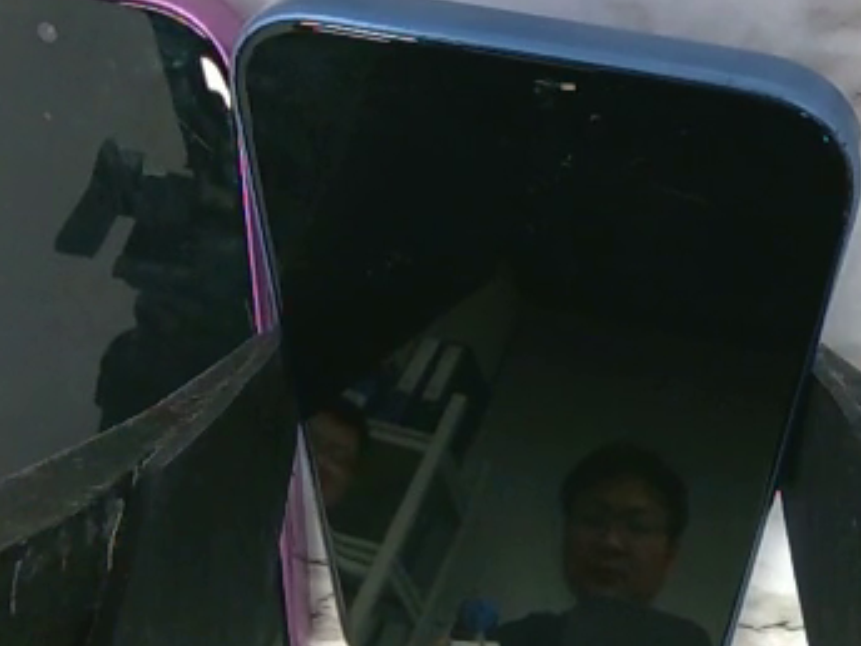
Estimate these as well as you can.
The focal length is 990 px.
- Which way is the purple phone at (26, 101) from the gripper, left or right?
- Left.
- Along the tool's pointing axis, how far past the tip is the purple phone at (26, 101)? Answer in cm. Roughly is fine.
- Around 2 centimeters.
